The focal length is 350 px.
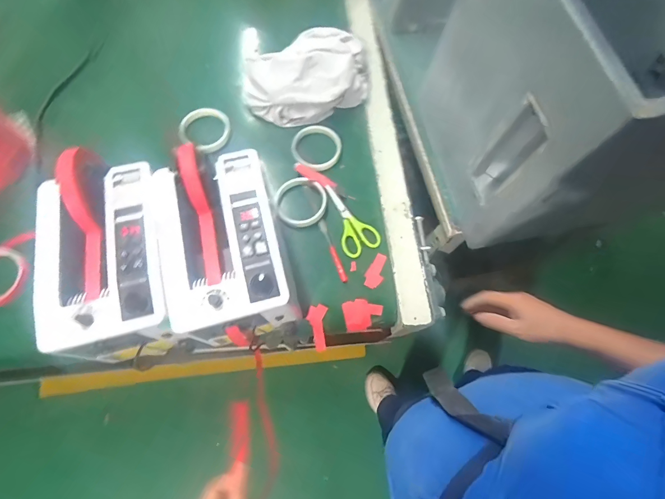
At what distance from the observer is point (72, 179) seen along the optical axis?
410 millimetres

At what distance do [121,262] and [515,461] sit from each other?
41.7cm

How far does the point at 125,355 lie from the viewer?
44.9cm

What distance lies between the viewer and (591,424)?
8.88 inches

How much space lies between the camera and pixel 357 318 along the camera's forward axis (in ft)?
1.745

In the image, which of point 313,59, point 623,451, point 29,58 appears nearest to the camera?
point 623,451

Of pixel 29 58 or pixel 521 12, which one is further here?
pixel 29 58

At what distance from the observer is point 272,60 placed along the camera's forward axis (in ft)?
1.984

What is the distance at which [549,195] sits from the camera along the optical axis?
0.403m

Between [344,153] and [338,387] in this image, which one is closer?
[344,153]

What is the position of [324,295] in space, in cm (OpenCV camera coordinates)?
(-1.2, 7.0, 53.5)

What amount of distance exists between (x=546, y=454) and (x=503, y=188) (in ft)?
1.053

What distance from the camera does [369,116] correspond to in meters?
0.635

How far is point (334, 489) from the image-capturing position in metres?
0.828

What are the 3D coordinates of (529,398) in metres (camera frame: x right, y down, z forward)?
(0.220, 0.167, 0.390)

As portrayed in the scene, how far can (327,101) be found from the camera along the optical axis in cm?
60.8

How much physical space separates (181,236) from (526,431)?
1.258 ft

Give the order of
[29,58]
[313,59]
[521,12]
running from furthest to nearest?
[29,58], [313,59], [521,12]

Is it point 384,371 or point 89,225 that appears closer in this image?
point 89,225

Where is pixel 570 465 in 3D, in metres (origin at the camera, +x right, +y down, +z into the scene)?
(0.140, 0.127, 0.206)

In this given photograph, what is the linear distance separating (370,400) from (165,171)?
987 mm

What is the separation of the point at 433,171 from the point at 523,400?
1.267 ft

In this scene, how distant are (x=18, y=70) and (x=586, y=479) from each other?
1.035m
